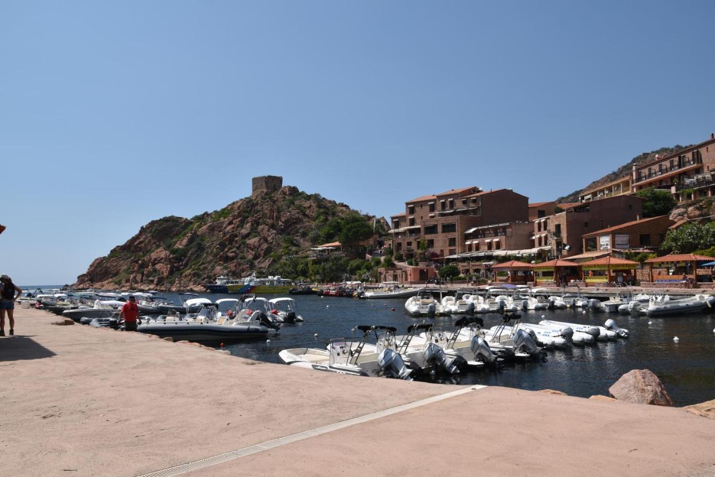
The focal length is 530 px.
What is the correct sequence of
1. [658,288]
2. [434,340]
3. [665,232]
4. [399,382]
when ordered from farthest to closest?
[665,232] > [658,288] > [434,340] > [399,382]

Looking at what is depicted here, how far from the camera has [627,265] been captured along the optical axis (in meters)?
57.2

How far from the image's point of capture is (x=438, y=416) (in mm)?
7250

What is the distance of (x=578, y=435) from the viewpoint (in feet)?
21.1

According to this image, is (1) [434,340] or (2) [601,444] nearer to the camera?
(2) [601,444]

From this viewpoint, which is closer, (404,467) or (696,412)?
(404,467)

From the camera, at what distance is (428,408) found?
25.3 ft

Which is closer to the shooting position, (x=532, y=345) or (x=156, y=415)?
(x=156, y=415)

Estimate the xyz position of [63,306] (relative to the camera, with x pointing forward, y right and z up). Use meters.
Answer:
(52.19, -29.07, -6.68)

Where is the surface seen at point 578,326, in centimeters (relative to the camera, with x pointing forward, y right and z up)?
(2966, 1241, -496)

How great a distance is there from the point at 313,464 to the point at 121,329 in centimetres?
2833

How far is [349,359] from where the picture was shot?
58.8 ft

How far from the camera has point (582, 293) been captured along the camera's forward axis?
55562mm

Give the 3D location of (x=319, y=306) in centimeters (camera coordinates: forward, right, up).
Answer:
(6975, -498, -893)

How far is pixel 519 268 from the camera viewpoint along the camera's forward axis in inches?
2753

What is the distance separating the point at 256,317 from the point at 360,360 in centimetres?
1701

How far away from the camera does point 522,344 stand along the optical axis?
23.1m

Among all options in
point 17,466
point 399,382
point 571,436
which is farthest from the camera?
point 399,382

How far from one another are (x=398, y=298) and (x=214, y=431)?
69.4 m

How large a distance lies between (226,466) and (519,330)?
20253mm

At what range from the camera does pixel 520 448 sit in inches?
234

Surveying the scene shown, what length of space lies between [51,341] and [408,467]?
14.1m

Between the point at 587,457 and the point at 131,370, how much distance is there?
895 centimetres
